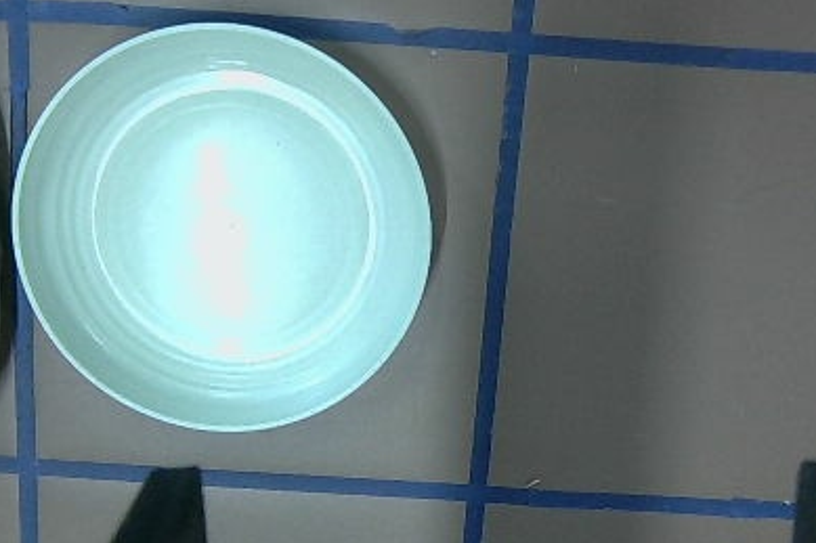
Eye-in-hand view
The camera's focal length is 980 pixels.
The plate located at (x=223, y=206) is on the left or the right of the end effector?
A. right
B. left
B
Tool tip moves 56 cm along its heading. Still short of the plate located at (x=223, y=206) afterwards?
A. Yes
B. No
B
